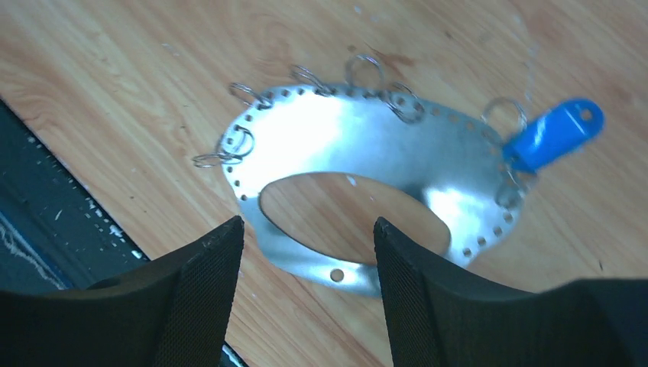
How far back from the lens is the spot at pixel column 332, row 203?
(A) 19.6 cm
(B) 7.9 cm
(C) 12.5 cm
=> A
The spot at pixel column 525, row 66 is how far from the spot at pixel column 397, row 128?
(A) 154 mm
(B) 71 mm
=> B
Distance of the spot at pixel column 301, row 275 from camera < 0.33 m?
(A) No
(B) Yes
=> B
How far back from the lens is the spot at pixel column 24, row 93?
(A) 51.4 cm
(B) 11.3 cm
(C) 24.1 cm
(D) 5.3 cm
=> C
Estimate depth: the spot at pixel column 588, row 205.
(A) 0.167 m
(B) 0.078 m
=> A
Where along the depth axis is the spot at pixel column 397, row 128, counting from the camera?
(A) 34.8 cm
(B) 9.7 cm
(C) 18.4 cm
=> C
